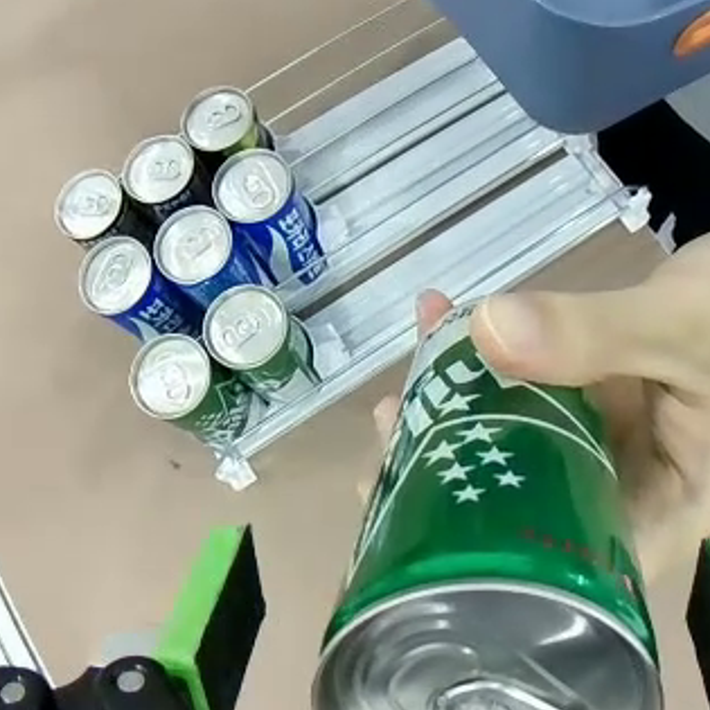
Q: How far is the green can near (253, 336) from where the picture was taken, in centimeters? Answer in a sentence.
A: Along the camera's viewing axis, the green can near (253, 336) is 47 cm out.
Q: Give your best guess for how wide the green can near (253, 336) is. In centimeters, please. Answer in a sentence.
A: From the image, the width of the green can near (253, 336) is estimated at 5 cm.
